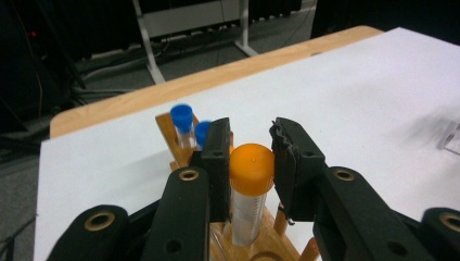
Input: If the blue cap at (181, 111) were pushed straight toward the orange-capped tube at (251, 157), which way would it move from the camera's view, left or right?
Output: Right.
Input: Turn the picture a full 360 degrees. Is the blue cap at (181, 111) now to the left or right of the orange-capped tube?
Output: Left.
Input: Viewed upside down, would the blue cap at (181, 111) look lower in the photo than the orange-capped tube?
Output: Yes.
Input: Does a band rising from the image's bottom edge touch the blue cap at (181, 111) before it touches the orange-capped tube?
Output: No.
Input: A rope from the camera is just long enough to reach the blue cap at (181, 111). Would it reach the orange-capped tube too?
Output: Yes.
